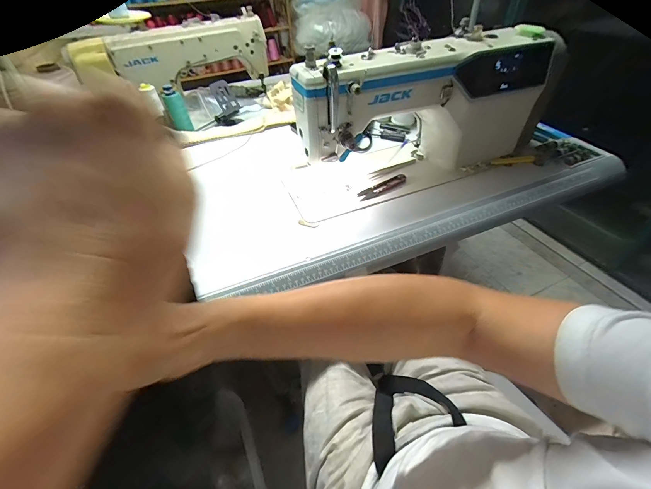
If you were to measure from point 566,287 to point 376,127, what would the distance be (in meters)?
1.197

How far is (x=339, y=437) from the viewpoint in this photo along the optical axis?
1.460ft

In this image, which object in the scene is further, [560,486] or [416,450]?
[416,450]

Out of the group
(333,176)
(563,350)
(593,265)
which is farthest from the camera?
(593,265)

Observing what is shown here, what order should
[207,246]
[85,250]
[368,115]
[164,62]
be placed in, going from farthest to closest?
[164,62] > [207,246] > [368,115] > [85,250]

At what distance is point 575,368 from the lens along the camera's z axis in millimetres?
201

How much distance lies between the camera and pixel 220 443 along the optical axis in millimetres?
725

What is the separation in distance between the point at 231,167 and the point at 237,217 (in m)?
0.228

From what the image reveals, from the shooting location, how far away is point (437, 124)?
0.580 m

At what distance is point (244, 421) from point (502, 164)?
858 mm

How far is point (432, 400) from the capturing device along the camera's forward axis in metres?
0.474

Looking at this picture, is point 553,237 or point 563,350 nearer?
point 563,350

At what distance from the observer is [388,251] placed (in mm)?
506

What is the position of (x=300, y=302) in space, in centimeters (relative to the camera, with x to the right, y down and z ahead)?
(-1.9, 4.4, 22.7)

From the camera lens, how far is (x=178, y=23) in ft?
2.836

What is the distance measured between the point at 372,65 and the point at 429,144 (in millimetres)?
265

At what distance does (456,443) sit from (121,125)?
42.1cm

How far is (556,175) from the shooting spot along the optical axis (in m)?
0.642

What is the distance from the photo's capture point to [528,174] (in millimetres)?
648

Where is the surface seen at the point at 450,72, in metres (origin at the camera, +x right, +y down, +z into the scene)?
(0.189, -0.258, 0.451)

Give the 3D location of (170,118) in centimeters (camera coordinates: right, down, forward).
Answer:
(-42.3, -34.4, 81.8)

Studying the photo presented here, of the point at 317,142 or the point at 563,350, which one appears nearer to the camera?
the point at 563,350

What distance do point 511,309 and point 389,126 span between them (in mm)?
658
